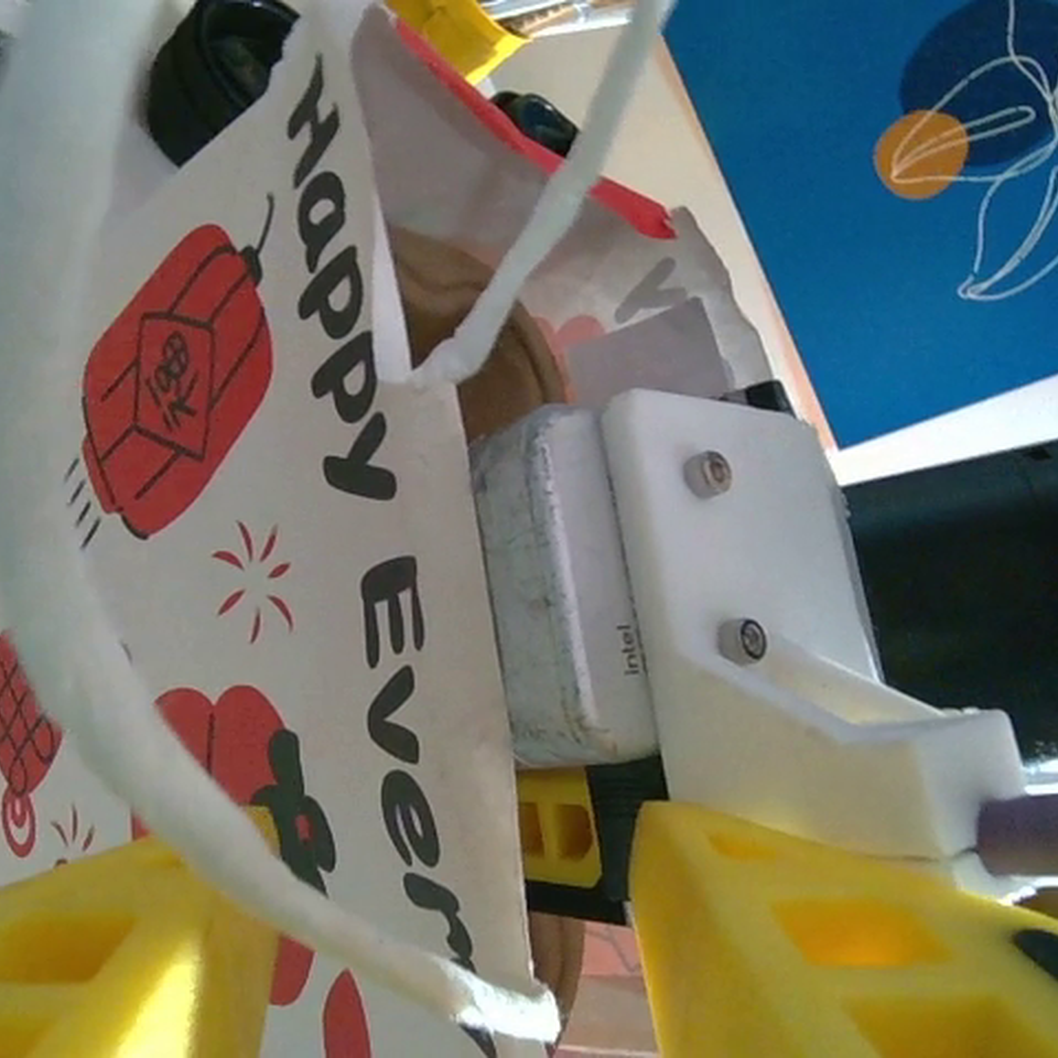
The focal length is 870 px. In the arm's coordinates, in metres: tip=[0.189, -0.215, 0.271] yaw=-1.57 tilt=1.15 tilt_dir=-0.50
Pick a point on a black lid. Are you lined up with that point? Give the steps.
Black lid: pixel (212, 67)
Spot straight below the gripper: (350, 864)
Error right in the picture ≈ 0.040 m, ignoring height (the point only appears left of the landing spot because of the viewpoint)
Error up in the picture ≈ 0.369 m
Picture right, in the arm's axes = (cos(yaw), sin(yaw)) = (cos(-1.57), sin(-1.57)) = (0.001, -1.000)
Picture up, in the arm's axes = (-sin(yaw), cos(yaw)) = (1.000, 0.001)
Move = error right · picture right + error up · picture up = 0.040 · (0.001, -1.000) + 0.369 · (1.000, 0.001) = (0.369, -0.040) m
Target = tip + move = (0.189, -0.215) + (0.369, -0.040) = (0.558, -0.255) m
Length of the move = √(0.369² + (-0.040)²) = 0.371 m
Lined up (within 0.02 m)? 0.371 ≥ 0.02, so no
